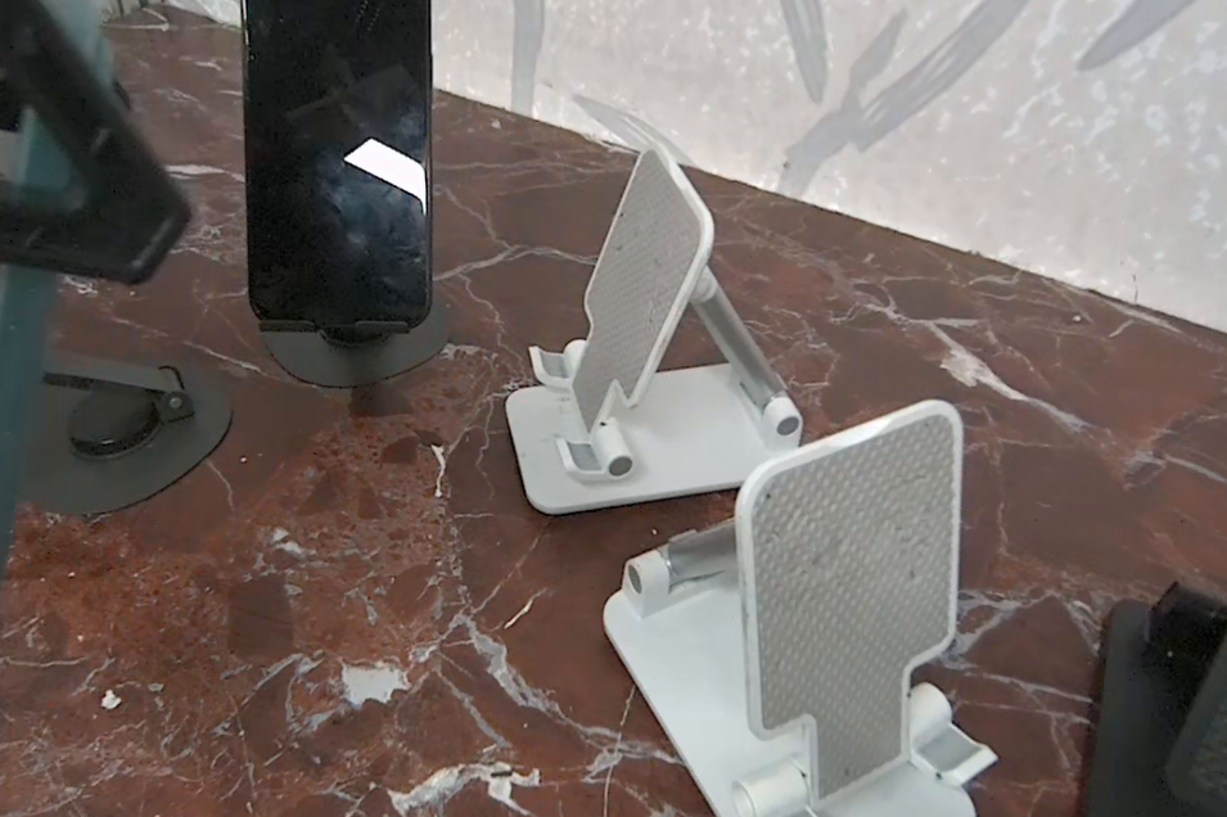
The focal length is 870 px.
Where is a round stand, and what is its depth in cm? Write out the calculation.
Location: (339, 364)
Edge pixels: (280, 365), (448, 328)
Size in the image = √((448 - 280)² + (365 - 328)²) = 172 px
Physical size ≈ 7.6 cm
Distance from the camera = focal length · physical size / size in the image = 870 · 7.6 / 172 = 38.4 cm
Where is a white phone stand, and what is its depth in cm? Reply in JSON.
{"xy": [622, 433], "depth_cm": 31.6}
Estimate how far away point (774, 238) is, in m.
0.479
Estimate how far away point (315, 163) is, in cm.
33.9
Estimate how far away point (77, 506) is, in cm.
31.9
